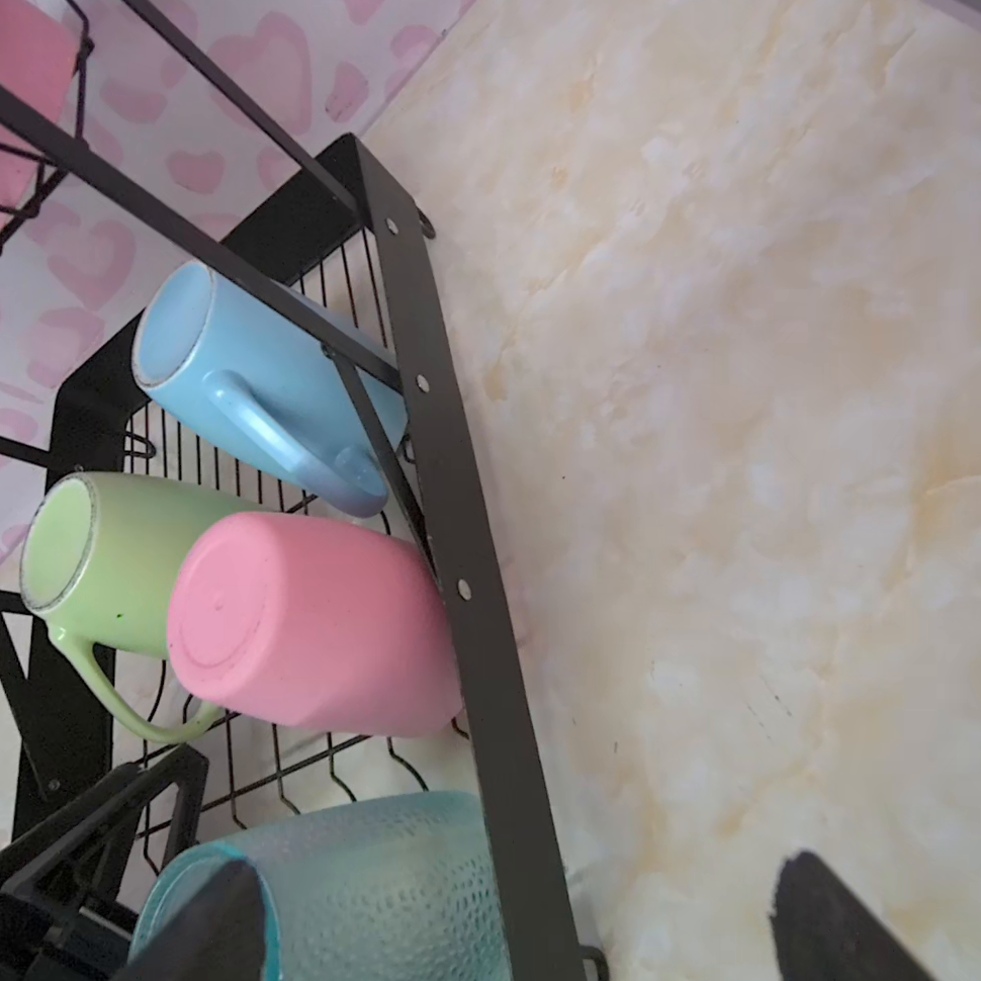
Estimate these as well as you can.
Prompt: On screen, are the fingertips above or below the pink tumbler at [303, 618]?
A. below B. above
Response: A.

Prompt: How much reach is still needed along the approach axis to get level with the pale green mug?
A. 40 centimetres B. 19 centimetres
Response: B.

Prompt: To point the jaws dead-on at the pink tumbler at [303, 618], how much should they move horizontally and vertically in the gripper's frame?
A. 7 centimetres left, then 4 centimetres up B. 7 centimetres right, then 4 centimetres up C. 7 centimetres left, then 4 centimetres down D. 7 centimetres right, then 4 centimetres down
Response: C.

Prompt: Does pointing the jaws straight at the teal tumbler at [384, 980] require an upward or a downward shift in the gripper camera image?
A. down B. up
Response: A.

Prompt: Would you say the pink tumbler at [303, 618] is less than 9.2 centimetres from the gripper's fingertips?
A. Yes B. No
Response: B.

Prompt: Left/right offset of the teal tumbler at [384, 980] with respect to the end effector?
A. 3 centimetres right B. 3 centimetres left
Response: B.

